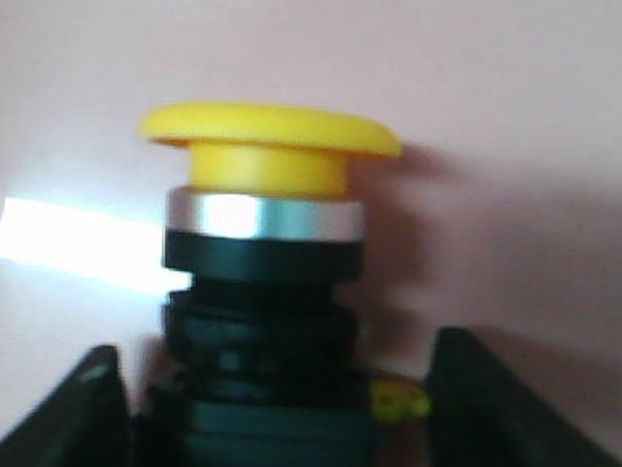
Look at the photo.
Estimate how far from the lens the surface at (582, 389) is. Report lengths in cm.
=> Around 9.8 centimetres.
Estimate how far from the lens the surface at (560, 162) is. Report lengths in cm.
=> Around 12.6 centimetres.
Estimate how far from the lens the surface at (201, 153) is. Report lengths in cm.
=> Around 10.4 centimetres.
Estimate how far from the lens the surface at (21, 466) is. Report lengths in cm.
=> Around 8.9 centimetres.
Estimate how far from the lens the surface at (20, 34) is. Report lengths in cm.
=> Around 13.0 centimetres.
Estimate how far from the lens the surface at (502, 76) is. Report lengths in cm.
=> Around 12.7 centimetres.
